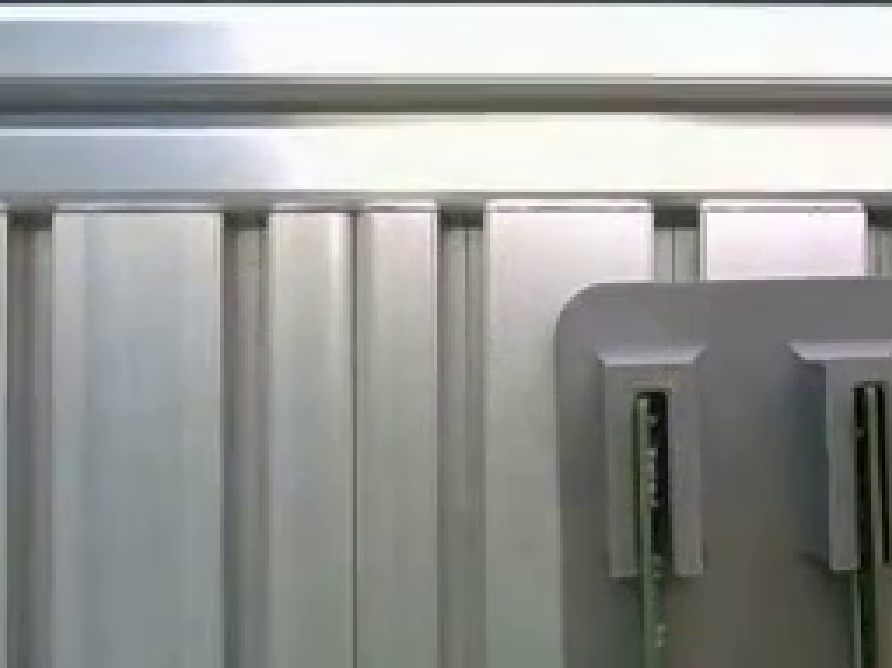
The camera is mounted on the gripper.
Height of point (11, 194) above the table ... 0 centimeters
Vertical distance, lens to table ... 26 centimeters
